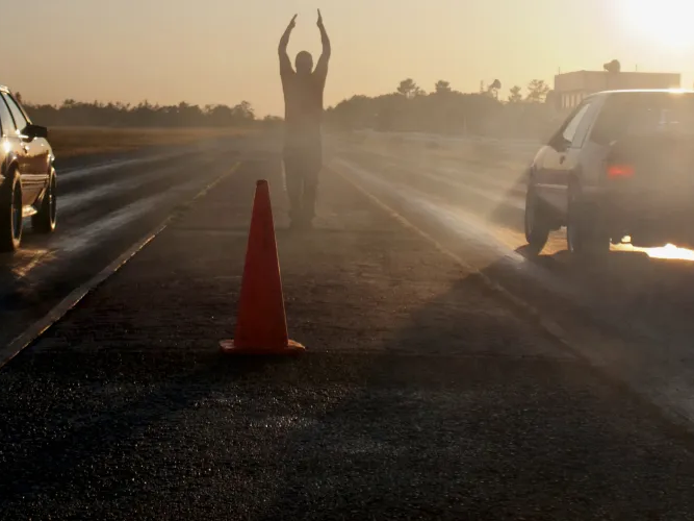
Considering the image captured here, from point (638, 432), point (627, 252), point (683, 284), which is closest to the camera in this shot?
point (638, 432)

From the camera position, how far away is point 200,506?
4474 millimetres

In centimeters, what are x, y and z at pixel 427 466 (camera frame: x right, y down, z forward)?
(33, 86, 508)

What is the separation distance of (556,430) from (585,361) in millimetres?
1799

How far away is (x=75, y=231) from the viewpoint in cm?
1620

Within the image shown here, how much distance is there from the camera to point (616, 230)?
12.0 meters

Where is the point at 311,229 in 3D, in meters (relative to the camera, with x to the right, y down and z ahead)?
(-0.48, -0.42, 16.64)

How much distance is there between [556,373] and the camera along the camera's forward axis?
706 centimetres

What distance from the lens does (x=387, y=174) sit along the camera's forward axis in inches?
1495

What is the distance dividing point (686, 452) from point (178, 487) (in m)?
2.27

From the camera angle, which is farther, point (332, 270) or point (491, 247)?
point (491, 247)

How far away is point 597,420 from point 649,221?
6148 mm

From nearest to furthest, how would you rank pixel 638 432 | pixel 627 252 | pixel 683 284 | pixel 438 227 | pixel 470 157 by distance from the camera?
pixel 638 432 → pixel 683 284 → pixel 627 252 → pixel 438 227 → pixel 470 157

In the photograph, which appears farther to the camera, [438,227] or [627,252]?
[438,227]

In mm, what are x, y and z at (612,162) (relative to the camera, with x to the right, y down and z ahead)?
(2586, -958, 11843)

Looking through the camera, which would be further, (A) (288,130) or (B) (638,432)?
(A) (288,130)

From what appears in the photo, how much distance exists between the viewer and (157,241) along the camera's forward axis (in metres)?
14.9

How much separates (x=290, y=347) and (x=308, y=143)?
8875mm

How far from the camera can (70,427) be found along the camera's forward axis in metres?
5.65

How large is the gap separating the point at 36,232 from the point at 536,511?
12377 millimetres

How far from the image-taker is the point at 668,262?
44.6ft

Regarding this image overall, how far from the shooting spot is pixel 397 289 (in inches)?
419

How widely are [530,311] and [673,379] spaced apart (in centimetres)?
261
